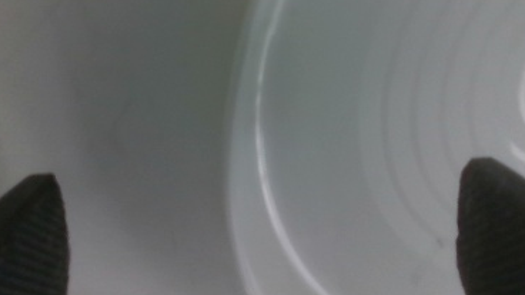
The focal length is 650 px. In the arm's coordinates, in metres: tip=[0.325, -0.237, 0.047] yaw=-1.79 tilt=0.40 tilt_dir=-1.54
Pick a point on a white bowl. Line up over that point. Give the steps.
White bowl: pixel (472, 12)
Spot straight below the gripper: (228, 180)
Gap right in the picture ≈ 0.059 m
Gap up in the picture ≈ 0.031 m
Picture right, in the arm's axes = (cos(yaw), sin(yaw)) = (cos(-1.79), sin(-1.79)) = (-0.217, -0.976)
Picture up, in the arm's axes = (-sin(yaw), cos(yaw)) = (0.976, -0.217)
Move = gap right × picture right + gap up × picture up = 0.059 × (-0.217, -0.976) + 0.031 × (0.976, -0.217) = (0.017, -0.064) m
New position = tip + move = (0.325, -0.237) + (0.017, -0.064) = (0.342, -0.301) m
Distance to move = √(0.017² + (-0.064)²) = 0.066 m
Lined up before moving (within 0.02 m)? 0.066 ≥ 0.02, so no
